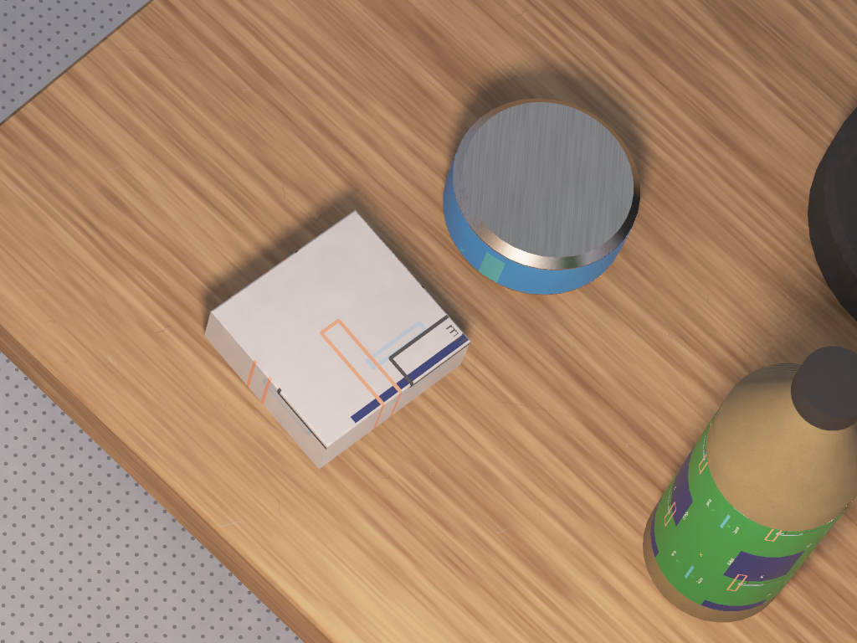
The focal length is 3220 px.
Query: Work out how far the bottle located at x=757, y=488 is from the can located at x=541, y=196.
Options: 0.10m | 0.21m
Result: 0.21m
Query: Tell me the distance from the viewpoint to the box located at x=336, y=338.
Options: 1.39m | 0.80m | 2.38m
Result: 1.39m
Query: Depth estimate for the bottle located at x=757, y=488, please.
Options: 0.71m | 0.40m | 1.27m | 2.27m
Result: 1.27m
